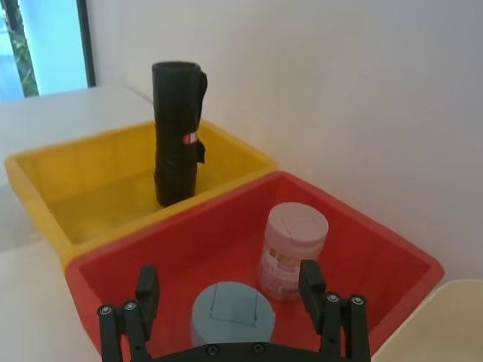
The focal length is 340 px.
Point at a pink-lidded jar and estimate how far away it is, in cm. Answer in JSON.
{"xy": [296, 229], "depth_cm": 26.4}
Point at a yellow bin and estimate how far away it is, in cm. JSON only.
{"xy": [85, 191], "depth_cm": 41.9}
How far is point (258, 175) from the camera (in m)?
0.349
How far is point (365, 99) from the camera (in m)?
0.328
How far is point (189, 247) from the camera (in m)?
0.314
